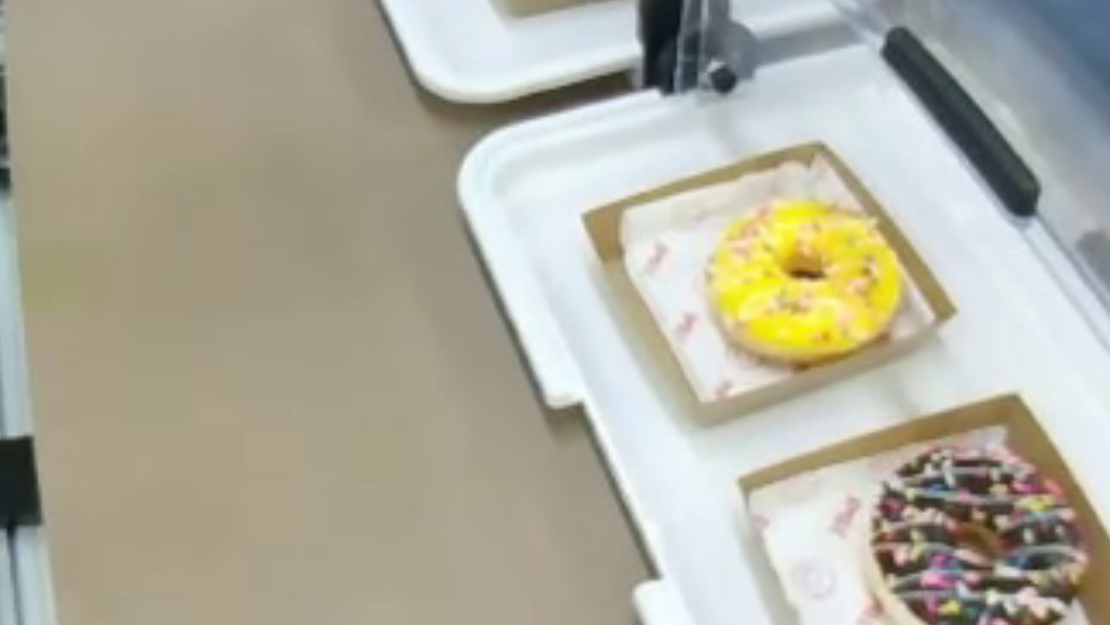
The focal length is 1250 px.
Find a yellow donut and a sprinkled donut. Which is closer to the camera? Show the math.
Yellow donut: at (802, 276), depth ≈ 59.5 cm
Sprinkled donut: at (981, 558), depth ≈ 47.6 cm
Comparison: 47.6 < 59.5
Answer: sprinkled donut
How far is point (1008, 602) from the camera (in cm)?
46.2
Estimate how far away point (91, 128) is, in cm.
72.9
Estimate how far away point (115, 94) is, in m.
0.748
